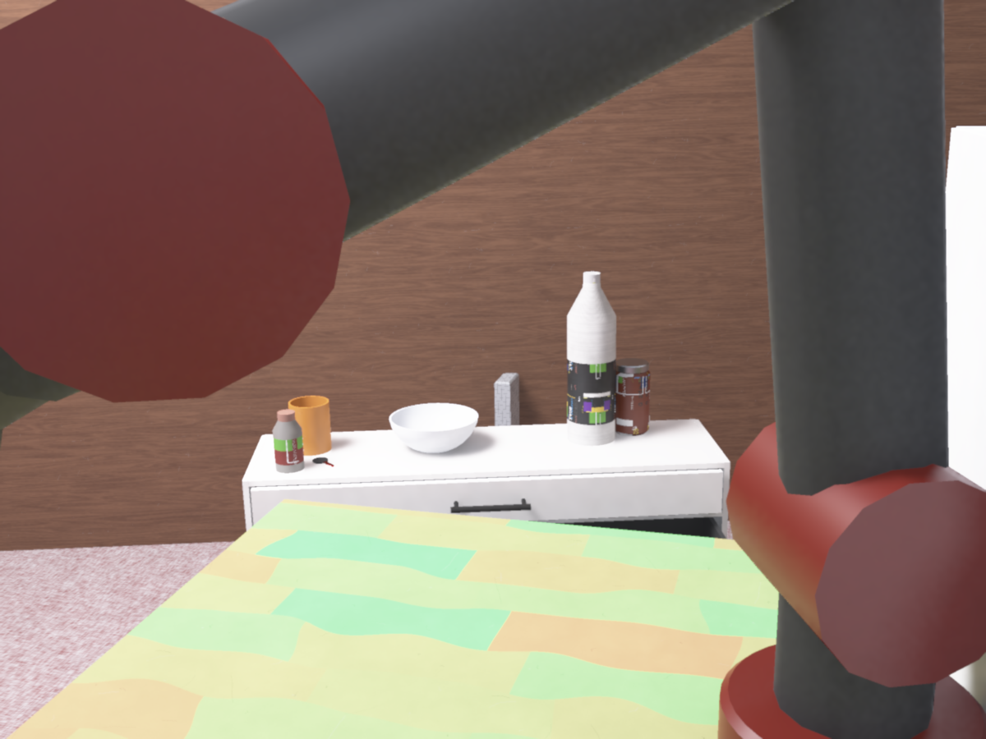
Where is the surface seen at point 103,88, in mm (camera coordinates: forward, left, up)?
(254, 89, 64)

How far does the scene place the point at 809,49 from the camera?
1.428 feet

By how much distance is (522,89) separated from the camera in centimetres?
33.4

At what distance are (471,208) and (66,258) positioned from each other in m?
2.34

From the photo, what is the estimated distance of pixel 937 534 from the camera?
1.544ft

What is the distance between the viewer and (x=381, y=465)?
194.4cm

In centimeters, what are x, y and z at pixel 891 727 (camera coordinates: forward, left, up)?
(51.4, -18.4, -16.6)

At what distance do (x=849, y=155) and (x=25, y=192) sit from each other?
31.3cm

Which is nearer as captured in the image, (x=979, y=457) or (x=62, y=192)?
(x=62, y=192)

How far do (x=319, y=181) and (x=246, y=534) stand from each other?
2.025 ft

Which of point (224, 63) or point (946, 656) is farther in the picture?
point (946, 656)

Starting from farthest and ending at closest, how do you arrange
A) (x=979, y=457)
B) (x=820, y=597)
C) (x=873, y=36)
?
1. (x=979, y=457)
2. (x=820, y=597)
3. (x=873, y=36)

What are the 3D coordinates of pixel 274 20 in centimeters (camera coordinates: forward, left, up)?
(30.1, 5.9, 9.4)

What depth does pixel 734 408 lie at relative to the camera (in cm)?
274.3

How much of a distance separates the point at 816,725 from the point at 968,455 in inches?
6.70

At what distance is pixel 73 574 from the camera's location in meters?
2.60

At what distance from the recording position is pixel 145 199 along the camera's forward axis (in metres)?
0.26

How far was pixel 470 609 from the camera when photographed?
2.365ft

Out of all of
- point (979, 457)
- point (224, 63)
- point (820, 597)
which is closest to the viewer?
point (224, 63)

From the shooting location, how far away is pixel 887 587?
474 mm

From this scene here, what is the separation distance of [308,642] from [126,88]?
1.606 feet

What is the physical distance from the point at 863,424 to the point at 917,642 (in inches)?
3.93
